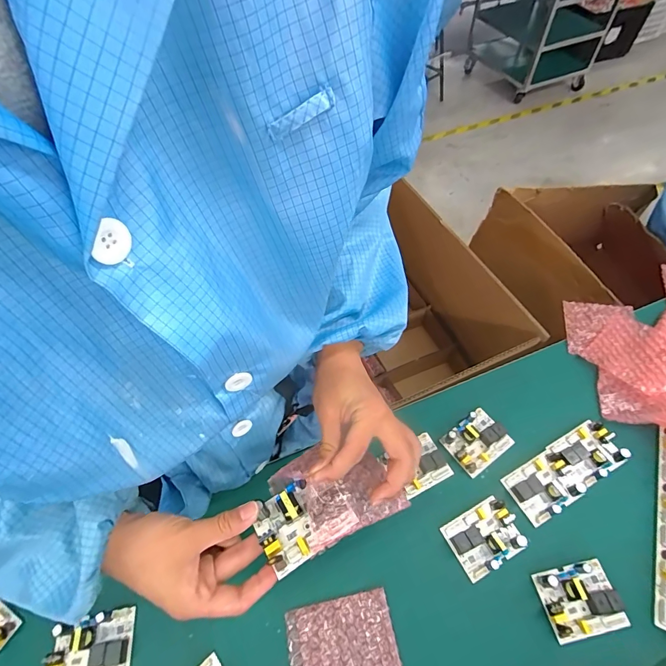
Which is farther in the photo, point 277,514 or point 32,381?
point 277,514

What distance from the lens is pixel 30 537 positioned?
0.28m

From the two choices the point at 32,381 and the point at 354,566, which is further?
the point at 354,566

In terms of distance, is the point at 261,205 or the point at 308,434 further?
the point at 308,434

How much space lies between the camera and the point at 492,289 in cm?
70.5

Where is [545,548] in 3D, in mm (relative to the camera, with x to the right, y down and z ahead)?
(249, 253, 447)

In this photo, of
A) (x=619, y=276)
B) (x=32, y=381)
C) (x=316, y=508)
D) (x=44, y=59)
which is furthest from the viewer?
(x=619, y=276)

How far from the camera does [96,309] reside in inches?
8.33

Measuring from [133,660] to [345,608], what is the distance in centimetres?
22.8

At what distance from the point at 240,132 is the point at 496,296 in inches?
24.15

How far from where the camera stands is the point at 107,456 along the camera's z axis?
225mm

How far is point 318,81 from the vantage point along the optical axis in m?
0.19

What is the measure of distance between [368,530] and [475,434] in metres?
0.18

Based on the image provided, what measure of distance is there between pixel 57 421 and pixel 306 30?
22.6cm

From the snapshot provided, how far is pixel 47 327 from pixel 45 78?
0.11 metres

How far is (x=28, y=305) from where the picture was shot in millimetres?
185

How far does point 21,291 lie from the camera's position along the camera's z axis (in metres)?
0.18

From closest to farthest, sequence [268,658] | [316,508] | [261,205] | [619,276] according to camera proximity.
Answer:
[261,205], [316,508], [268,658], [619,276]

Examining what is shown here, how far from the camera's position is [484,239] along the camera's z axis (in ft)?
3.33

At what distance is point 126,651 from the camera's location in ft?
1.33

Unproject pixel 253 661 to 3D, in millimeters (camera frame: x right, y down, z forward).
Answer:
(-83, 345, 402)

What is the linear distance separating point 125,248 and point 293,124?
0.331 ft

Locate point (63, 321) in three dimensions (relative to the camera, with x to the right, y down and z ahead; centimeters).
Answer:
(-13.8, -0.6, 20.0)
